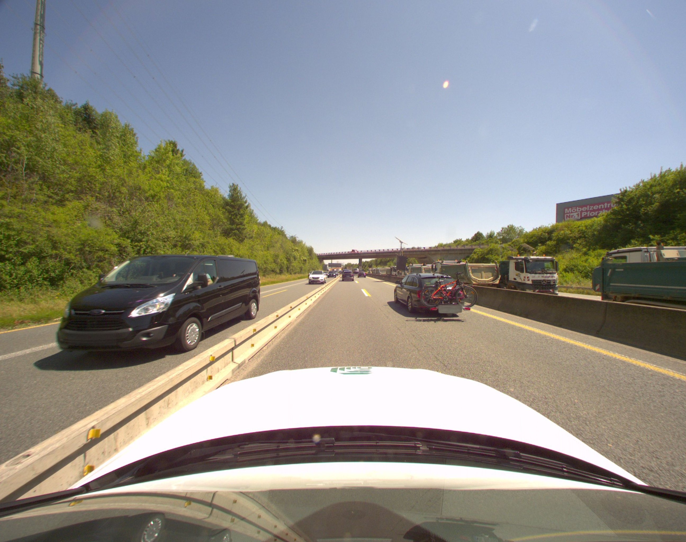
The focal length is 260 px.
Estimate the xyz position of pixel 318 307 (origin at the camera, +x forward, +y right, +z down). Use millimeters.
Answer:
(10929, -1260, 1584)

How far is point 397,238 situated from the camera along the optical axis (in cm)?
3606

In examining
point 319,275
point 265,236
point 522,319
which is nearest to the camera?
point 522,319

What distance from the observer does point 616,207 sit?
121 feet

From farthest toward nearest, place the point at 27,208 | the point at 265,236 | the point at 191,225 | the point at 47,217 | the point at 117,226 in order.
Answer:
the point at 265,236 → the point at 191,225 → the point at 117,226 → the point at 47,217 → the point at 27,208

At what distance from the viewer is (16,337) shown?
6.08 metres

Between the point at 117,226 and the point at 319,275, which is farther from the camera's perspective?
the point at 319,275

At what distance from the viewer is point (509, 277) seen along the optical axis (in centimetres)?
1940

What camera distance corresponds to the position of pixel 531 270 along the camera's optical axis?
1748cm

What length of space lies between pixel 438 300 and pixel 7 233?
52.8 ft

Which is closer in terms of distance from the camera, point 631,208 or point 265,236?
point 631,208

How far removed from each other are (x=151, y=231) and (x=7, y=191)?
6427mm

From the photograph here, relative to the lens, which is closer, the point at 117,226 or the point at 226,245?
the point at 117,226

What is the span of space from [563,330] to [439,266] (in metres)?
20.5

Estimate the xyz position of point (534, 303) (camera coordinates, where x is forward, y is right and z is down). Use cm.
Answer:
(833, 605, 108)

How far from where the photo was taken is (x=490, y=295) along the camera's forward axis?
11.0 meters

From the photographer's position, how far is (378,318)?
8.26 meters

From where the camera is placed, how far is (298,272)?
221 ft

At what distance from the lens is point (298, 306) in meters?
9.29

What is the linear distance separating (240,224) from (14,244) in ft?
94.1

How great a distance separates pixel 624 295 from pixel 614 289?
1.05ft

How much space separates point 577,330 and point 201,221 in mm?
28472

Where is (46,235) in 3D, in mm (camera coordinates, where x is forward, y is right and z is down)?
(11137, -13061, -1446)
